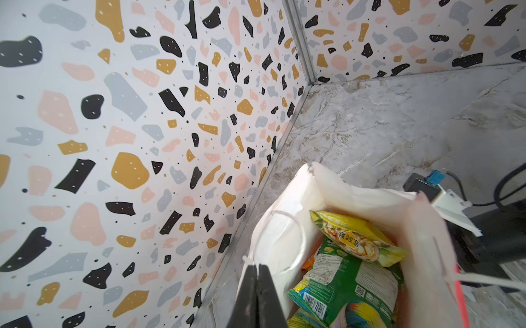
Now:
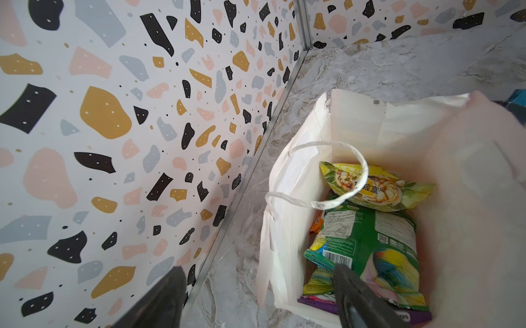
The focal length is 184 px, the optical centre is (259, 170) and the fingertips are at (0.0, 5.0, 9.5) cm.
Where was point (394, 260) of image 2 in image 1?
[366, 314]
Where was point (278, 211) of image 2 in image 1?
[261, 258]
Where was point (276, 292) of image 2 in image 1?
out of view
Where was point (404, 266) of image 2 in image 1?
[375, 321]
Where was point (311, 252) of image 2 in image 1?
[293, 292]
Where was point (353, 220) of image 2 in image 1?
[337, 267]
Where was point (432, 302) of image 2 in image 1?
out of view
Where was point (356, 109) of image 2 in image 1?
[331, 181]
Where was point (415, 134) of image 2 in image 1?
[385, 207]
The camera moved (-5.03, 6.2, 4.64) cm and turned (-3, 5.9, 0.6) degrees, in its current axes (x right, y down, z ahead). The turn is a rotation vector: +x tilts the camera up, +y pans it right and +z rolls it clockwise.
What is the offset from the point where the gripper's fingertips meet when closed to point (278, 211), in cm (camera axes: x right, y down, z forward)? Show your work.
Same point in image 1: (261, 258)
Lens distortion: small, but non-square pixels can throw off triangulation
Depth by eye ~ 19.3 cm
Right of the camera ~ 1.9 cm
Down from the camera ~ 4.0 cm
Offset = (right, down, depth) - fingertips = (1.9, 4.0, 19.3) - (0.0, 5.0, 9.5) = (1.9, -1.0, 9.8) cm
Is that point where the fingertips would close? no
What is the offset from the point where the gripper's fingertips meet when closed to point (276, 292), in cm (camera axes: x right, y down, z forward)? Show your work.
Same point in image 1: out of view, so can't triangulate
Depth by eye ~ 18.5 cm
Right of the camera ~ 1.7 cm
Down from the camera ~ 11.5 cm
Offset = (right, down, depth) - fingertips = (1.7, 11.5, 18.5) - (0.0, 5.0, 9.5) = (1.7, 6.5, 9.0) cm
Is that point where the fingertips would close? no
